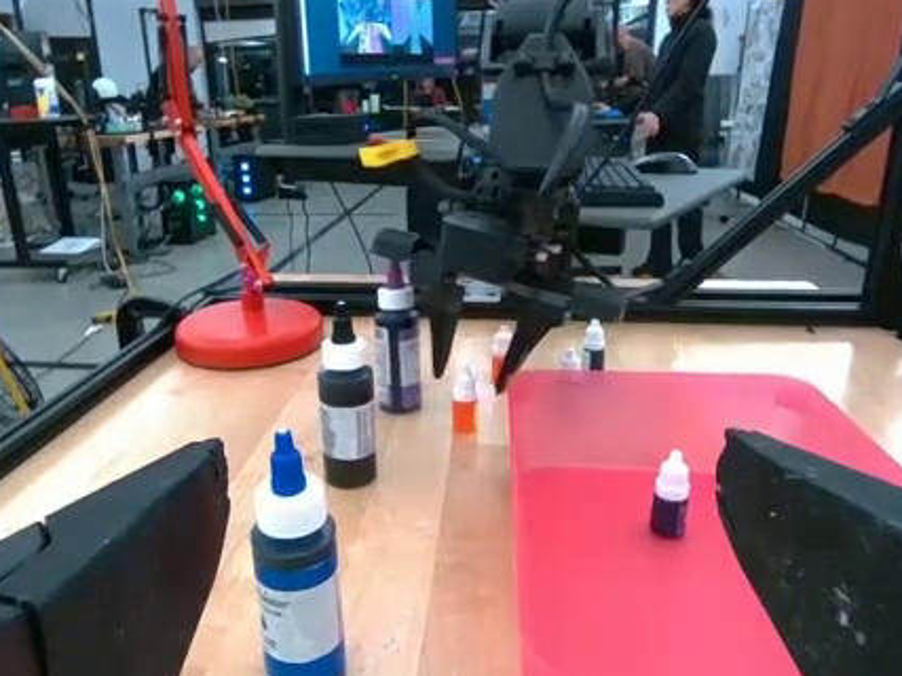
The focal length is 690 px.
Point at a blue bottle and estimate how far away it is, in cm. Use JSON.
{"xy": [294, 543], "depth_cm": 26.6}
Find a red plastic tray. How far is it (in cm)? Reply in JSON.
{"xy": [645, 624], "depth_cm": 33.1}
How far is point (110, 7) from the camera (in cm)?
450.8
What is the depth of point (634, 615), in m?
0.336
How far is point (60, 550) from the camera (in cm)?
6.8
